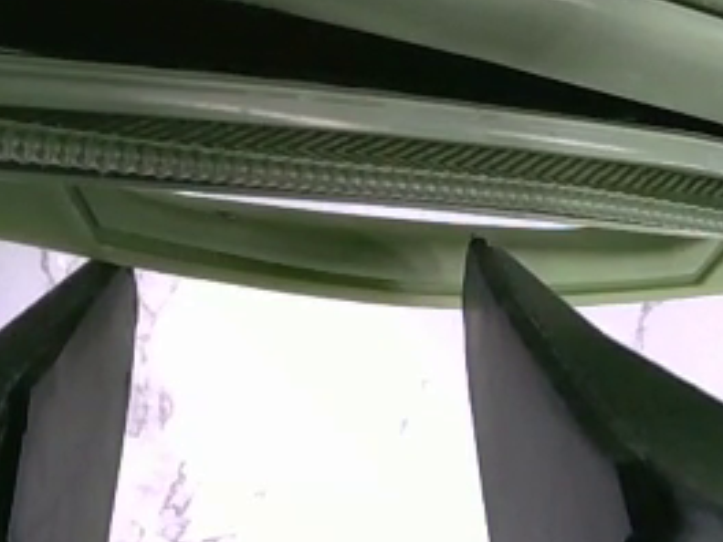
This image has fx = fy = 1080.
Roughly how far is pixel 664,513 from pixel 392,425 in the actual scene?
20.0 cm
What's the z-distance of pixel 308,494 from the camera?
25.9 cm
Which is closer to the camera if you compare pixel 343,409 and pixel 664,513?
pixel 664,513
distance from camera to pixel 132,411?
23.1 cm
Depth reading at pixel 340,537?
26.7 cm
